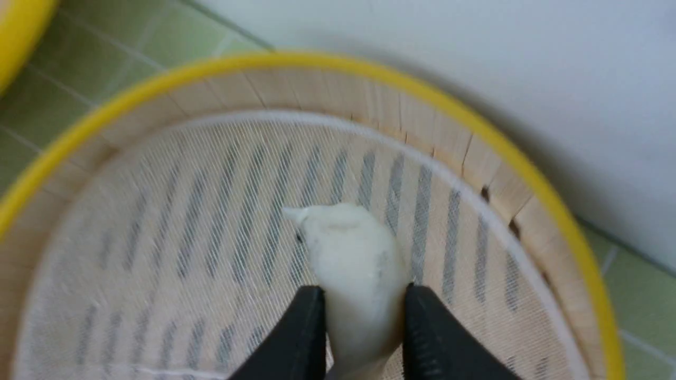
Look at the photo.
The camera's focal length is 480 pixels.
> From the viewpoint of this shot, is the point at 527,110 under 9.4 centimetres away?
No
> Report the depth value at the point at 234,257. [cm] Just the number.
22.4
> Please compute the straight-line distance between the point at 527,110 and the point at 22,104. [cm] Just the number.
28.3
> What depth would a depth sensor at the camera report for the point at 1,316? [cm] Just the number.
19.5
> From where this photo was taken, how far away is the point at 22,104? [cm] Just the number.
28.7
